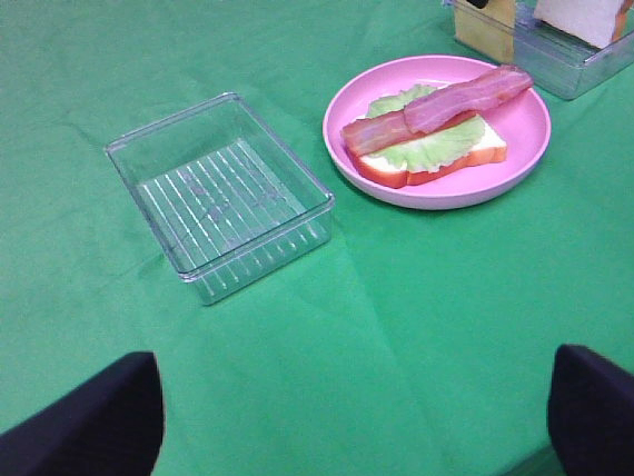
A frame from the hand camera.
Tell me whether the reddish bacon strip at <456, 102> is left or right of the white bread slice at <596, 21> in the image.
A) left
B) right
A) left
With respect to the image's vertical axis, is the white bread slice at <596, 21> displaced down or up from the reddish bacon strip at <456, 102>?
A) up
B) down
A) up
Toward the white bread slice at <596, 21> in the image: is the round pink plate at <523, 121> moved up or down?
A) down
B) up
B) up
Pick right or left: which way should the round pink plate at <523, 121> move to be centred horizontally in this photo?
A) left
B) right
A) left
